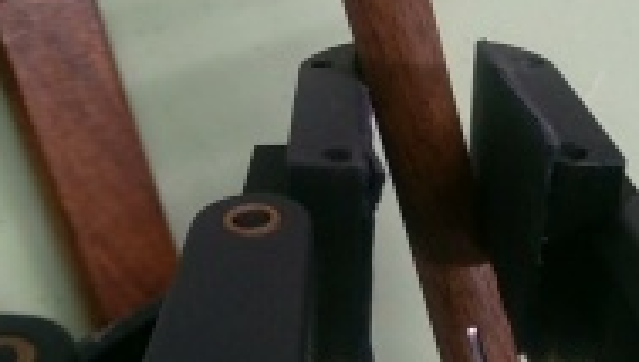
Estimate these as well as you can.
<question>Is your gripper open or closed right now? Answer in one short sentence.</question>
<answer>My gripper is open.</answer>
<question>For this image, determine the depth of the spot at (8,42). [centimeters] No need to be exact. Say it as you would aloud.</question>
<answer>Ten centimetres</answer>
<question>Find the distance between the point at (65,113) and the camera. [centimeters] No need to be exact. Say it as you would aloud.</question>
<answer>Ten centimetres</answer>
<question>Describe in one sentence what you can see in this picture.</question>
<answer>A black gripper is positioned around a reddish-brown wooden piece, with another wooden piece to the left, over a pale greenish surface.</answer>
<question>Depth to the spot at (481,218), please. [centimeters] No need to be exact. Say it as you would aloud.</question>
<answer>Ten centimetres</answer>
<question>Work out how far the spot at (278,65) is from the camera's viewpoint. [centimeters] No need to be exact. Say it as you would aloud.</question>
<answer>Thirteen centimetres</answer>
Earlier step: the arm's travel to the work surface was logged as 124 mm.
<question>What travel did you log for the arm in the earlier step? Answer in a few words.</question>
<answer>124 mm</answer>
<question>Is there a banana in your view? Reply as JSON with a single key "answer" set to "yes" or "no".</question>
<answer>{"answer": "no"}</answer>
